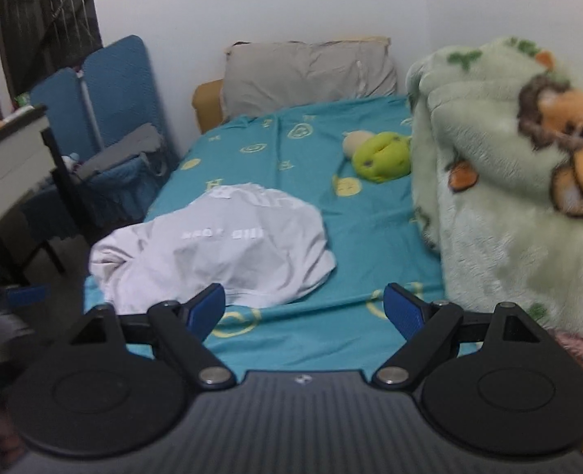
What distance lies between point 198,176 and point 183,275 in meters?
0.465

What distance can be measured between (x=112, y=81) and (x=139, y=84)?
0.149 meters

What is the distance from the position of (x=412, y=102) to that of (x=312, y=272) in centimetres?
31.2

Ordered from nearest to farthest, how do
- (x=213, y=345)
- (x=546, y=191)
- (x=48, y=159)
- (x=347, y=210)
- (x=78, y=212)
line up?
(x=546, y=191)
(x=213, y=345)
(x=347, y=210)
(x=48, y=159)
(x=78, y=212)

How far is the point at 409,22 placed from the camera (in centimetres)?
104.3

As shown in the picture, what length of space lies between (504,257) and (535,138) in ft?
0.366

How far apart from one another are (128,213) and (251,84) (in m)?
0.705

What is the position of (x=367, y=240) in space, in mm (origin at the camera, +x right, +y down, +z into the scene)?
(118, 6, 465)

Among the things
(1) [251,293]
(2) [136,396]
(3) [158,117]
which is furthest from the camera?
(3) [158,117]

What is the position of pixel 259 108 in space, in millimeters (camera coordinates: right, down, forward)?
(-125, -483, 1075)

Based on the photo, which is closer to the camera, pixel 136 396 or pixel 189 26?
pixel 136 396

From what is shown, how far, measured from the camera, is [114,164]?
1014mm

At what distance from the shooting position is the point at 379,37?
104.5cm

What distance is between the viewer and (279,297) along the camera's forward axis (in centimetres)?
38.4

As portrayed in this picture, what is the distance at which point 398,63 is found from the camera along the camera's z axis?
1.159 metres

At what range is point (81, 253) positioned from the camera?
1.388m

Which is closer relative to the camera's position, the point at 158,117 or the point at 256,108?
the point at 256,108

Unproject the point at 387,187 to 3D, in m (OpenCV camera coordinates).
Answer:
(0.190, -0.096, 0.579)

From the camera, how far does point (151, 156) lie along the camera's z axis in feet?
3.509

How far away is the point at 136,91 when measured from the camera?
3.867ft

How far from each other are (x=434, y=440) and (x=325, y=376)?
0.026 metres

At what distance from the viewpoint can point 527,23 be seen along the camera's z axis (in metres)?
0.493

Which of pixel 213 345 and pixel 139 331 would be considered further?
pixel 213 345
